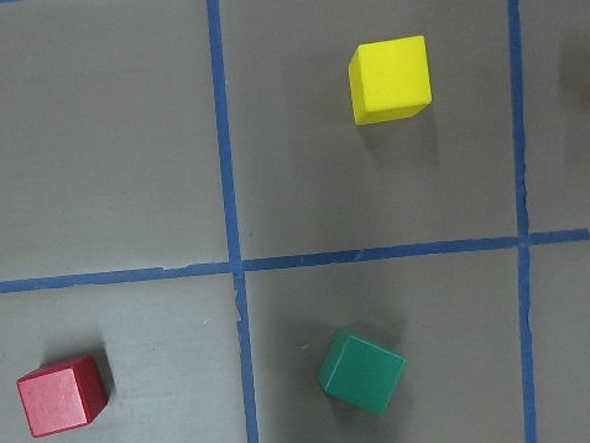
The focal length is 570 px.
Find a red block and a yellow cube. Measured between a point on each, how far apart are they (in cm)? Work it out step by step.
Red block: at (62, 395), depth: about 45.2 cm
Yellow cube: at (389, 71), depth: about 42.8 cm
Gap in the image plane: about 35.2 cm
Depth gap = 45.2 - 42.8 = 2.4 cm
Distance = sqrt(gap in the image plane^2 + depth gap^2) = sqrt(35.2^2 + 2.4^2) = 35.3 cm
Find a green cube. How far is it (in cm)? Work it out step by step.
Location: (361, 371)
Edges: (347, 401), (373, 344)
Size in the image = sqrt((373 - 347)^2 + (401 - 344)^2) = 63 px
Actual size: about 4.9 cm
Depth = focal length * actual size / size in the image = 570 * 4.9 / 63 = 44.3 cm
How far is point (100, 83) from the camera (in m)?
0.477
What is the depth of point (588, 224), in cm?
48.1
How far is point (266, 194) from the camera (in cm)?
48.3
